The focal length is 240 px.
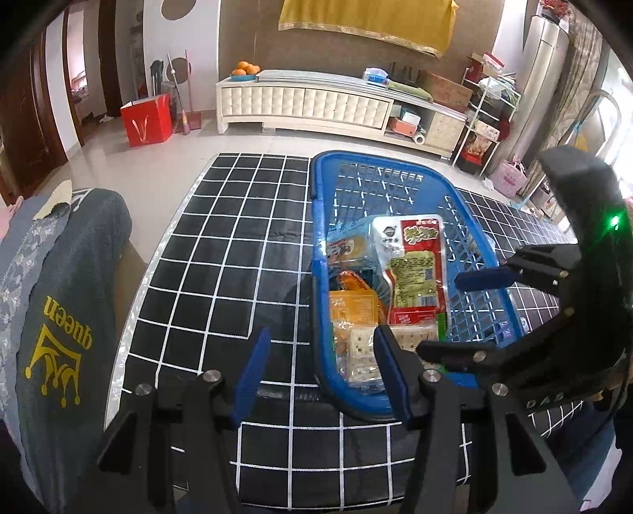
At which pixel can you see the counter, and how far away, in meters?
[221, 253], 0.310 meters

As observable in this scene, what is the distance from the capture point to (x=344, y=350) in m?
0.218

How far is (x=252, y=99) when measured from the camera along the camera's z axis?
1233mm

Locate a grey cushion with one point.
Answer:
(59, 316)

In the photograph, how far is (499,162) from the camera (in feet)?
4.706

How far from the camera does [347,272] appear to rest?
0.881 ft

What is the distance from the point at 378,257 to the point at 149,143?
74.69 inches

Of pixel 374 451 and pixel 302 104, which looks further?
pixel 302 104

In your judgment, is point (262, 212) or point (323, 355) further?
point (262, 212)

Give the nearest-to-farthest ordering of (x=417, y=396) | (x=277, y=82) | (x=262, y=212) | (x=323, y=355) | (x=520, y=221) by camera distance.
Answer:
(x=417, y=396), (x=323, y=355), (x=262, y=212), (x=520, y=221), (x=277, y=82)

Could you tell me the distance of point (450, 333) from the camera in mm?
236

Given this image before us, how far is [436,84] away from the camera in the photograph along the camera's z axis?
115.8 centimetres

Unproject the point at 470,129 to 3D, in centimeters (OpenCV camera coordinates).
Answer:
(107.2, -96.2, 128.4)

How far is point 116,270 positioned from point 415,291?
630 mm

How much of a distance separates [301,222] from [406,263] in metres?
0.173

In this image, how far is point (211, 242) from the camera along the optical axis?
318mm

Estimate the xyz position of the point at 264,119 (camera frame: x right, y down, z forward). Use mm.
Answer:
(-363, -948, 1356)

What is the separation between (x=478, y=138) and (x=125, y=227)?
203.1 centimetres

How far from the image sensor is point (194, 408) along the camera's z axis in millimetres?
57
